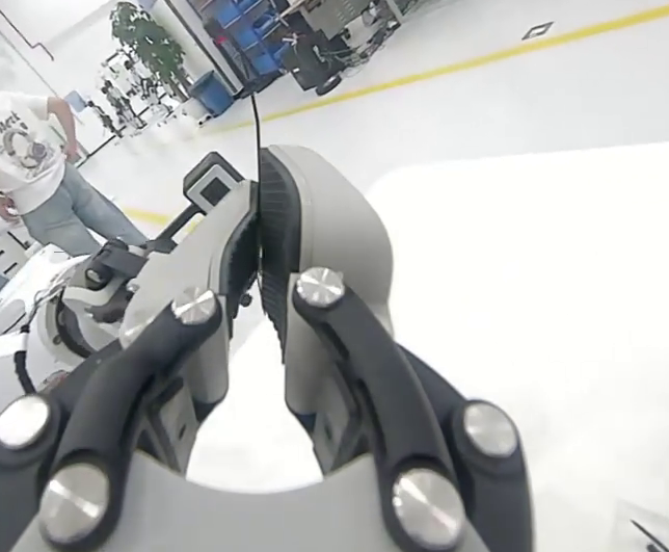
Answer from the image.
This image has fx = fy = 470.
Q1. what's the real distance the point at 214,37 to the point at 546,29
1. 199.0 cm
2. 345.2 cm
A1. 2

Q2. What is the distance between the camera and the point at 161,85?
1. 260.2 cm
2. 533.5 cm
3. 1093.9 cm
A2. 2

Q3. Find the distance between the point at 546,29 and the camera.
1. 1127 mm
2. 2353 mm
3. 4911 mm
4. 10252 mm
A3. 2

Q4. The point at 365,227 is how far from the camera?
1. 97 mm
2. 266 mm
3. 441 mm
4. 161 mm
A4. 1

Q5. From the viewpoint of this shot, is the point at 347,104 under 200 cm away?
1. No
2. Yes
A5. 1

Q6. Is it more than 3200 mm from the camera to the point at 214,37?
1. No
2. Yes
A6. 2

